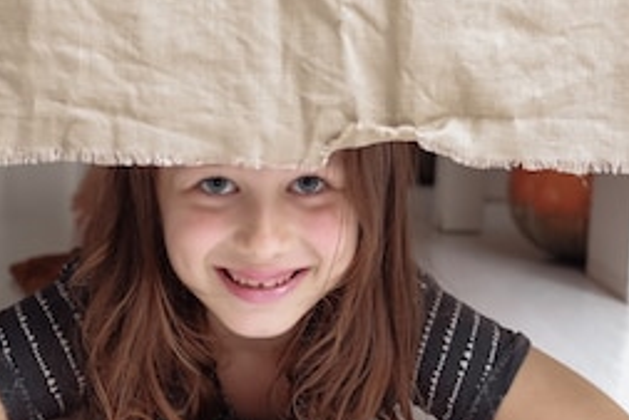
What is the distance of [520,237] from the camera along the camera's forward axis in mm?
2628

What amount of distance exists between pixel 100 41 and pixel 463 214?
181 cm

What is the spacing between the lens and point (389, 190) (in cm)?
117

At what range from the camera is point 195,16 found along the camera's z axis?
88 cm

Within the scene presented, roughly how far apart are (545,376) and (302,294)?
0.66 ft

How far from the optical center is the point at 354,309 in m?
1.16

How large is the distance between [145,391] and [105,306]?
70mm

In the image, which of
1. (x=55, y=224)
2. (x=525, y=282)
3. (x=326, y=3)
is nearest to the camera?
(x=326, y=3)

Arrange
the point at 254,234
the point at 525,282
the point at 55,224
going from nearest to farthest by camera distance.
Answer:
the point at 254,234 < the point at 525,282 < the point at 55,224

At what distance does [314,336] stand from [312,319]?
0.02 m

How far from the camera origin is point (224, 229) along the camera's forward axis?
1.08 metres

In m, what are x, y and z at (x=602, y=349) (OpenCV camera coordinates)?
(0.33, 0.16, 1.77)

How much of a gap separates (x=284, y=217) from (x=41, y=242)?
1.37m

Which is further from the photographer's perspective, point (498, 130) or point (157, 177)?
point (157, 177)

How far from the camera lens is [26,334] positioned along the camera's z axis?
45.4 inches

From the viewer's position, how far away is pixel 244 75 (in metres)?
0.89

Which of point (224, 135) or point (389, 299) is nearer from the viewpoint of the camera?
point (224, 135)

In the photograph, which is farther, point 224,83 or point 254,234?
point 254,234

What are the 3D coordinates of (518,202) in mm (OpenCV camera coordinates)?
(314, -11, 2412)

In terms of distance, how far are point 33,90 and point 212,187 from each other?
0.76 feet

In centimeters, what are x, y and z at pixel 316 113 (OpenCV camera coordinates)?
(0, -6, 89)

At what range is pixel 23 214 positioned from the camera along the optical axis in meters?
2.70

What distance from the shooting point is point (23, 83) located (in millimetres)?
889
